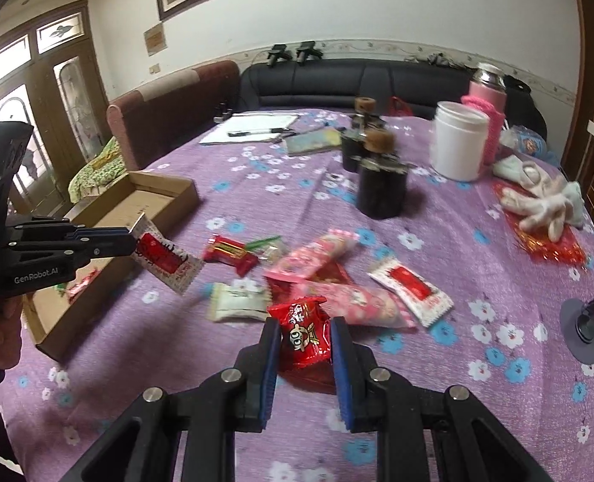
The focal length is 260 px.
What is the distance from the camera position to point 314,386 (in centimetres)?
16.4

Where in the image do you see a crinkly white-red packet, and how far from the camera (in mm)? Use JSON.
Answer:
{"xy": [165, 261], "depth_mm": 208}

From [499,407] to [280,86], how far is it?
164.8cm

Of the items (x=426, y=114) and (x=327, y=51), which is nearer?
(x=426, y=114)

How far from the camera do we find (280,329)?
0.372 feet

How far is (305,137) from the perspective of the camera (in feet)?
1.578

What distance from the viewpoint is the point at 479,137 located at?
0.923 feet

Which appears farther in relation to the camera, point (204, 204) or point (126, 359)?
point (204, 204)

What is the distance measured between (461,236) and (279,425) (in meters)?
0.249

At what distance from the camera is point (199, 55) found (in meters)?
1.659

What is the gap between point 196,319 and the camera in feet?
0.714

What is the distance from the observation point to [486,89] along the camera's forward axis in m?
0.293

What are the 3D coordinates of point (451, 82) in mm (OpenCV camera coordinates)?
(782, -835, 989)

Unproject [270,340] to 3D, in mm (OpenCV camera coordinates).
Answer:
(-10, 38, 95)

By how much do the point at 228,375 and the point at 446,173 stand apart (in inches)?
15.52

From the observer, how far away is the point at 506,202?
0.867 ft

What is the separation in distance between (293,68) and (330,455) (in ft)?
5.481

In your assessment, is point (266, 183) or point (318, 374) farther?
point (266, 183)
